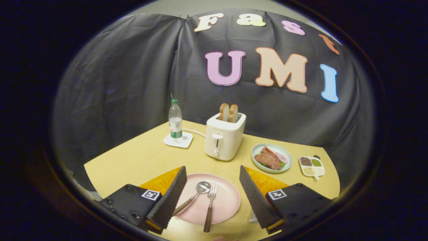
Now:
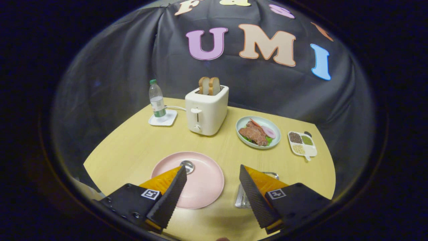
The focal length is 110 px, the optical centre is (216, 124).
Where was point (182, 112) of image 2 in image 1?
[198, 136]
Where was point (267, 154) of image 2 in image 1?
[280, 177]
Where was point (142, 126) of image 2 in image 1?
[156, 144]
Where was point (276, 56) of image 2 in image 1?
[289, 83]
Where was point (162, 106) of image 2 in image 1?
[180, 128]
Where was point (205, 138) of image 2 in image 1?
[221, 162]
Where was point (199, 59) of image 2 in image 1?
[217, 83]
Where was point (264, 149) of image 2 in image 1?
[278, 173]
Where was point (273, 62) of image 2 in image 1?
[286, 88]
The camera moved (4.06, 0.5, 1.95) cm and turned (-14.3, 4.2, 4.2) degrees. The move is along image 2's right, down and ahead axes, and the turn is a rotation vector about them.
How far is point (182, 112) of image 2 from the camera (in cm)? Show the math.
In image 1: (198, 136)
Lens distortion: small
With the camera's turn undone = (198, 136) rotated by (14.3, -4.2, -4.2) degrees = (189, 110)
Shift in x = 189 - 182 = 7 px, too small to triangulate
Depth by eye: about 57.1 cm
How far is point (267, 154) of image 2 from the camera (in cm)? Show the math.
In image 1: (280, 177)
Lens distortion: too large to triangulate
Depth by eye: about 35.4 cm
